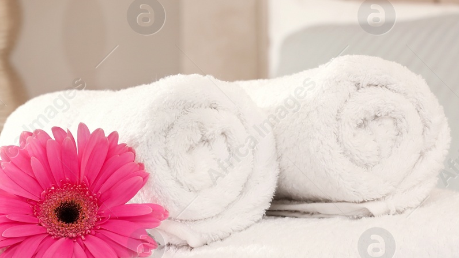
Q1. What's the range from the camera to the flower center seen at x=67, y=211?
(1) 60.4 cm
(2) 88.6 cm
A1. (1) 60.4 cm

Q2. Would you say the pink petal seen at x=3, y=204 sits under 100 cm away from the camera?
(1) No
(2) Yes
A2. (2) Yes

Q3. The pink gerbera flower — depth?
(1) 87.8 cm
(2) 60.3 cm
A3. (2) 60.3 cm

